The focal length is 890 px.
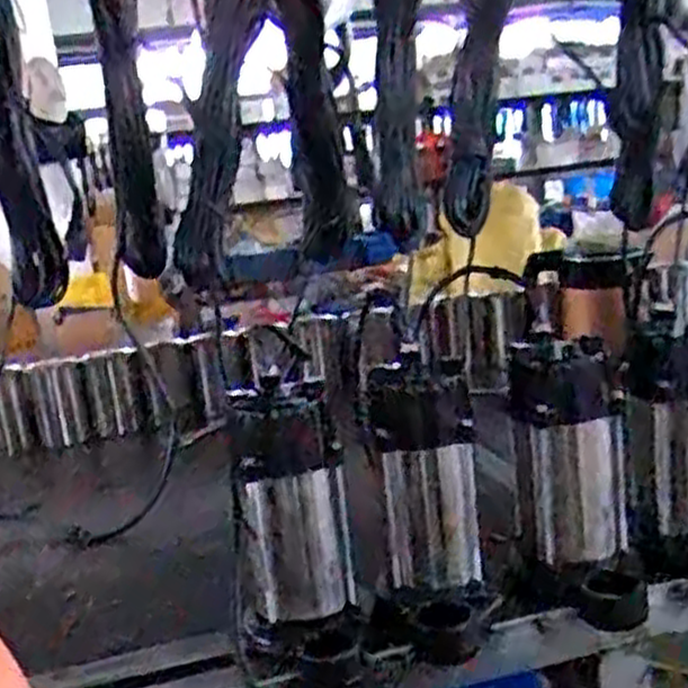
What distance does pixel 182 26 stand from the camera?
1.229 meters

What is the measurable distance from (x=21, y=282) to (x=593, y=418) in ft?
2.174

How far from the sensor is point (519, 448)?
0.848 meters

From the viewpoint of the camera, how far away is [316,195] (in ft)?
3.913

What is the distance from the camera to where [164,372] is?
4.628 ft

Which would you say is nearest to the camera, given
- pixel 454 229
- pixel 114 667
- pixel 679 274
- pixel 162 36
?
pixel 114 667

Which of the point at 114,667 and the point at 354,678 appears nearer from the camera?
the point at 354,678

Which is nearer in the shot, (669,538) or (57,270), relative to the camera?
(669,538)

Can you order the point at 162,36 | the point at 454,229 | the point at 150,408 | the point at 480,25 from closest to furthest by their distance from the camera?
the point at 480,25, the point at 454,229, the point at 162,36, the point at 150,408

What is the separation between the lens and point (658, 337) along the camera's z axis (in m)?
0.888

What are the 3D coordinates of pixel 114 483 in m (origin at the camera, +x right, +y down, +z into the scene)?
(-0.379, 0.230, 1.457)

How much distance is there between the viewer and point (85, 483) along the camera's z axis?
146.2cm

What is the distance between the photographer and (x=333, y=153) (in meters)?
1.132

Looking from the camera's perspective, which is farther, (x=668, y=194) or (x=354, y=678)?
(x=668, y=194)

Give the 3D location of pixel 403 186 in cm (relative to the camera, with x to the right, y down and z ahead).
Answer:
(7.4, -19.5, 112.2)

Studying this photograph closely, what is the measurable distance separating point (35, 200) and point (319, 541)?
1.704 ft

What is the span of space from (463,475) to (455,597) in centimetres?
11.2

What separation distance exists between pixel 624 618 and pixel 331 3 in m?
0.723

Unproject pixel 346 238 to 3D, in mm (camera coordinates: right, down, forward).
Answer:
(3, -147, 1251)

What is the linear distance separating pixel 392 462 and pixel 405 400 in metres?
0.056

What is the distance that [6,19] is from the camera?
94.7 cm

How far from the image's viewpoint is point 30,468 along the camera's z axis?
1.477 m

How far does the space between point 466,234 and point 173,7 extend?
49.6 centimetres
